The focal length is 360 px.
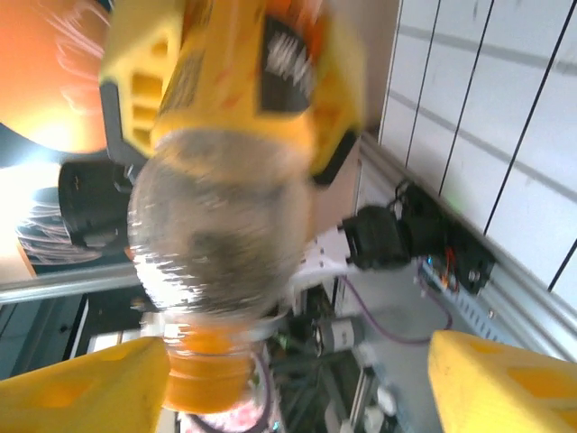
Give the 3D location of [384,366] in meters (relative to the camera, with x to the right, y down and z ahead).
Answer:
(0.215, 0.327, 0.791)

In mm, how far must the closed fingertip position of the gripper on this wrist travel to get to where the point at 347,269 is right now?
400

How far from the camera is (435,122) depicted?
51.5 cm

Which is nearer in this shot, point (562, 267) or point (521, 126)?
point (562, 267)

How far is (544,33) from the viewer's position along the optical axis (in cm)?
33.6

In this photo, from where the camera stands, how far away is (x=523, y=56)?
14.18 inches

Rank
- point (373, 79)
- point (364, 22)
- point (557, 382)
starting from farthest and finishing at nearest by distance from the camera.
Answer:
point (373, 79) → point (364, 22) → point (557, 382)

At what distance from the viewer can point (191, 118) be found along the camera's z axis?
98 mm

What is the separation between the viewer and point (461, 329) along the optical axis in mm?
513

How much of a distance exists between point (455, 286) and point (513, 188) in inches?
6.84

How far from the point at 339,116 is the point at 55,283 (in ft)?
2.730

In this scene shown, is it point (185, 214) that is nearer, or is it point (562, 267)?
point (185, 214)

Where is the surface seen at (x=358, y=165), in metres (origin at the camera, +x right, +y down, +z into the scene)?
(0.158, -0.123, 0.800)

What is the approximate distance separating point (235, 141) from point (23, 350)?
13.369 ft

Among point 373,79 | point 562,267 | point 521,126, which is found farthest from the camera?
point 373,79

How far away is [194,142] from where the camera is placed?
0.320 ft

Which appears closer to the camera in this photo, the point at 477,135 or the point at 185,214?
the point at 185,214

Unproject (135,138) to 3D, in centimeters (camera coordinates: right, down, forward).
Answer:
(-5.9, -3.2, 13.7)

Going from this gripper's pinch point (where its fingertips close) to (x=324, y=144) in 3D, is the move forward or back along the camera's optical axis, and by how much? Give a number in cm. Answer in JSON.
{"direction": "forward", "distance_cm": 4.9}

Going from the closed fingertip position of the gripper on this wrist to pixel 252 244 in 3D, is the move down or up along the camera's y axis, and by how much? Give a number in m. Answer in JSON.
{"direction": "up", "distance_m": 0.028}

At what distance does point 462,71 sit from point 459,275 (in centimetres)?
26.8

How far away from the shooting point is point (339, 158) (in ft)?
0.482

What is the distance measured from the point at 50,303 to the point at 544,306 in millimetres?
4150

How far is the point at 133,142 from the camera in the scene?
0.453ft

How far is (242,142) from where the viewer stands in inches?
3.84

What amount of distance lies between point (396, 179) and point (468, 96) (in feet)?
0.722

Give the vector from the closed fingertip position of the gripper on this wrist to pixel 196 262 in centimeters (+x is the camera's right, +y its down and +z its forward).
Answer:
(-2.7, -2.3, 0.2)
